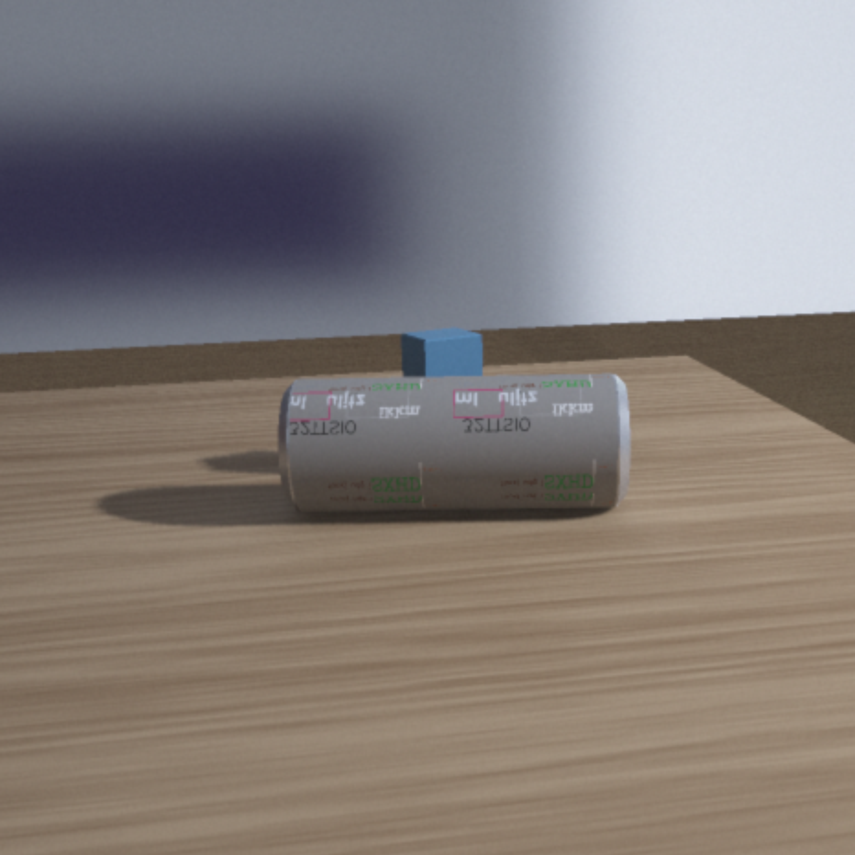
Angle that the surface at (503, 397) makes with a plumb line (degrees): 56
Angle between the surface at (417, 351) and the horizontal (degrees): 90
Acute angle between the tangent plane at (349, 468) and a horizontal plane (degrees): 84
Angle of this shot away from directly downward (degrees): 76
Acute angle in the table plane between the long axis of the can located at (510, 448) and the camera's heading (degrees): 86
